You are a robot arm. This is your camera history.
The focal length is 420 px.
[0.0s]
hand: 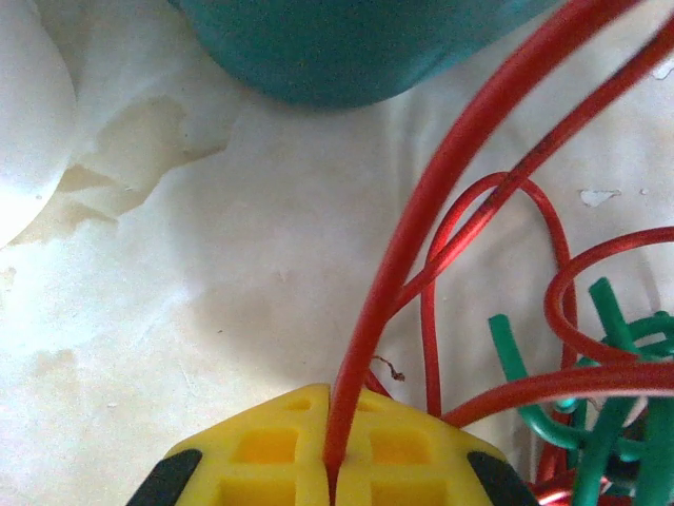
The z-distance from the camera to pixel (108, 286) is 102 mm.
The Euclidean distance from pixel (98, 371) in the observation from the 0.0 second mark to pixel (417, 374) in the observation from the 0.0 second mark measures 76 mm.
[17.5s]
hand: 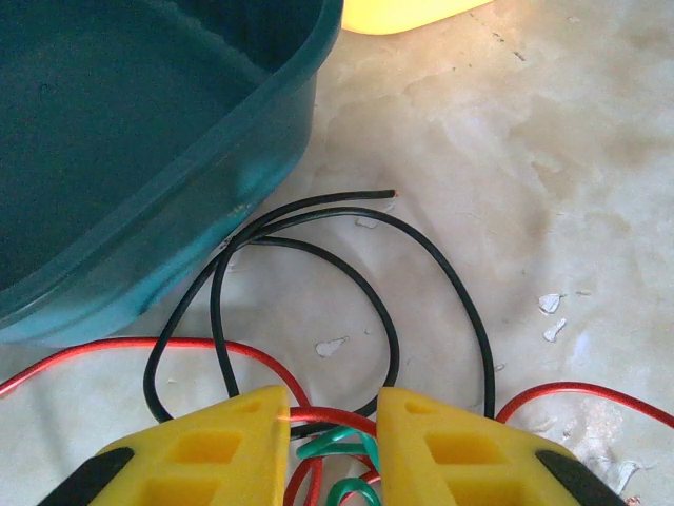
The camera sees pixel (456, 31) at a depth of 200 mm.
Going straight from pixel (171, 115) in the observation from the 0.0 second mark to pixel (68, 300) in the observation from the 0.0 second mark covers 56 mm.
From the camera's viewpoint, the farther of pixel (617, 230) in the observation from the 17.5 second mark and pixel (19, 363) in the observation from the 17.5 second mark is pixel (617, 230) in the observation from the 17.5 second mark.
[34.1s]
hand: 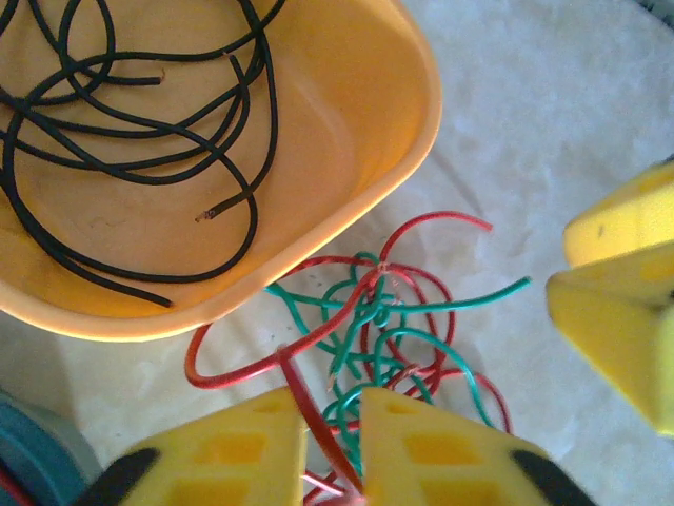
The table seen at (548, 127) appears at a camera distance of 256 mm.
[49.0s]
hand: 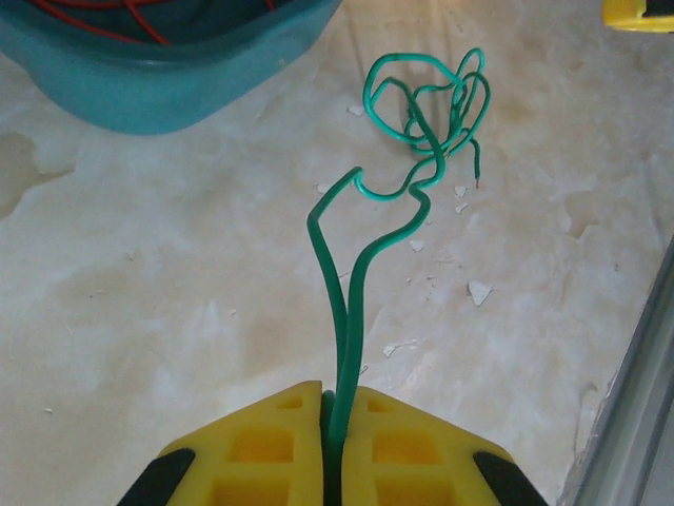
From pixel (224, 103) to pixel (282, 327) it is 99 mm.
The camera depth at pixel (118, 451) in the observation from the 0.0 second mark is 93 mm.
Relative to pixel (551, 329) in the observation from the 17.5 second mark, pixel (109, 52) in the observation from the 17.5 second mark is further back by 39 mm.
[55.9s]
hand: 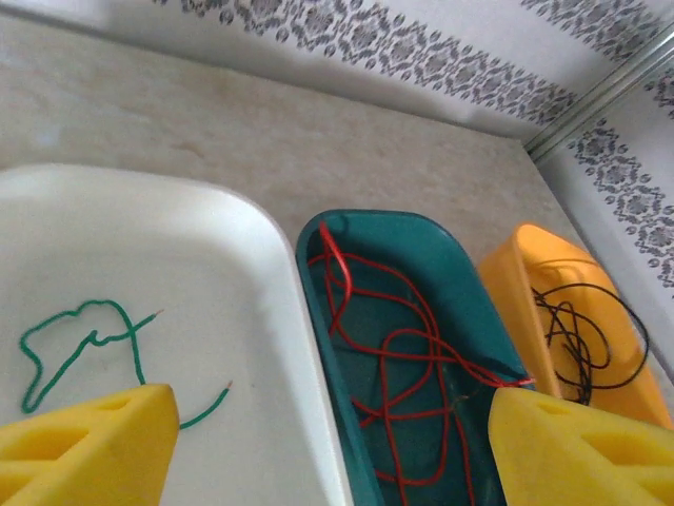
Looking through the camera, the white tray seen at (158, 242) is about 266 mm away.
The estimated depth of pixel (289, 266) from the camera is 245 mm.
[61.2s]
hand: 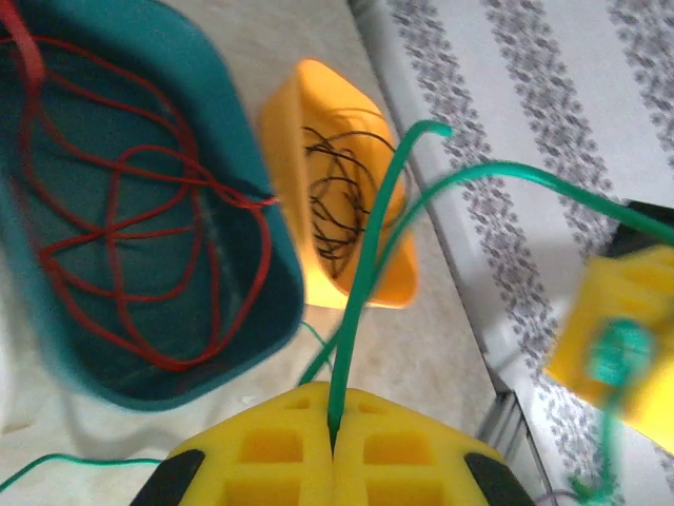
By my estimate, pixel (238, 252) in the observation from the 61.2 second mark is 320 mm from the camera.
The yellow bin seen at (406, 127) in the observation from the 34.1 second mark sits 159 mm from the camera.
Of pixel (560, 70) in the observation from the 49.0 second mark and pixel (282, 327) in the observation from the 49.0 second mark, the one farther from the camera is pixel (560, 70) in the observation from the 49.0 second mark.
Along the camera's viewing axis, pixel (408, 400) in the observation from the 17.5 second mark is 82 mm out.
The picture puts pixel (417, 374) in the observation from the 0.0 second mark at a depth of 101 mm.
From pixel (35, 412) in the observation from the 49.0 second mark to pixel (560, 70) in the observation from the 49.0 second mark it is 367 mm.
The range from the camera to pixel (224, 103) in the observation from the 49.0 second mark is 177 mm.
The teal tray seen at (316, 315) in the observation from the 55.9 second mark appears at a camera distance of 238 mm.
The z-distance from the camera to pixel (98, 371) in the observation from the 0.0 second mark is 97 mm.
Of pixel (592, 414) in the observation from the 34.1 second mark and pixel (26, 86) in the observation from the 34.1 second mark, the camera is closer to pixel (26, 86) in the observation from the 34.1 second mark.
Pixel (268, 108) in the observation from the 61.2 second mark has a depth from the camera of 395 mm.
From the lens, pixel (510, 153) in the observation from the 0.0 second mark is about 118 mm away.
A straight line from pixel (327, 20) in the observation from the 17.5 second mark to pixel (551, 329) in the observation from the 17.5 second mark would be 125 mm long.
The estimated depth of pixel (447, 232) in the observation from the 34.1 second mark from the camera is 216 mm.
